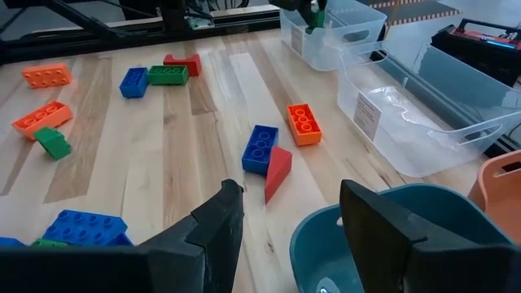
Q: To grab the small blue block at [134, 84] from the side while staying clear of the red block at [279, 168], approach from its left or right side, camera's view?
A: Left
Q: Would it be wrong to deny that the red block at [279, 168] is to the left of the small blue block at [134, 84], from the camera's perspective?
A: No
